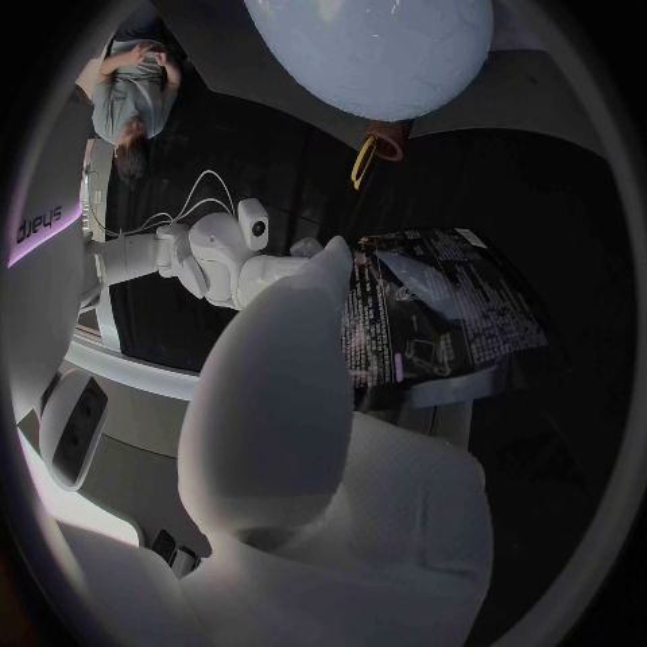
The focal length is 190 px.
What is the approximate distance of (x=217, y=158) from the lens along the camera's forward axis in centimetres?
81.3

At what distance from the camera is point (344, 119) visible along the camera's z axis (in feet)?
1.318

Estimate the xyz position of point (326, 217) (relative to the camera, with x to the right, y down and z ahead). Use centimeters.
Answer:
(1.3, -55.4, 110.9)

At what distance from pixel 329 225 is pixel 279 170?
424 mm

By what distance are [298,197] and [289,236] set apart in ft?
0.694

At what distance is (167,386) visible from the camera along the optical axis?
1.189 m

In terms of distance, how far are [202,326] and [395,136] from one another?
148.8cm

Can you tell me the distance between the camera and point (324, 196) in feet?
3.411

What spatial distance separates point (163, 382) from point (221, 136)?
5.142 ft

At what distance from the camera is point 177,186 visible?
2.706ft

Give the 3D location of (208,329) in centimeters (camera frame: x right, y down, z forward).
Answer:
(-90.9, 3.2, 125.8)

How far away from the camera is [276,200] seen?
0.999 metres

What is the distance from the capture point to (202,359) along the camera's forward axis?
1365 mm

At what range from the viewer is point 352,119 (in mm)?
387

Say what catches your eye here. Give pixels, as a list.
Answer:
- balloon (372,47)
